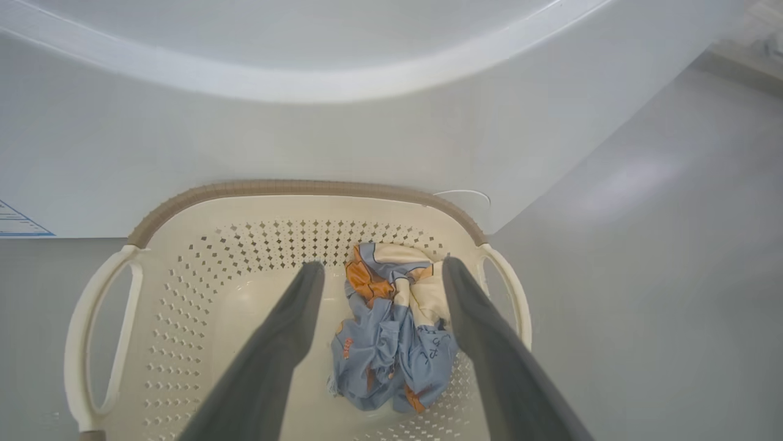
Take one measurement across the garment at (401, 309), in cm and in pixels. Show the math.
Real size ~ 14.3 cm
Endpoints: (383, 403), (413, 249)
Size in the image = sqrt((413 - 383)**2 + (403 - 249)**2) = 157 px
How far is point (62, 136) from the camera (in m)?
0.171
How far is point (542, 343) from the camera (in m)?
0.372
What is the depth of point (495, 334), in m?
0.070
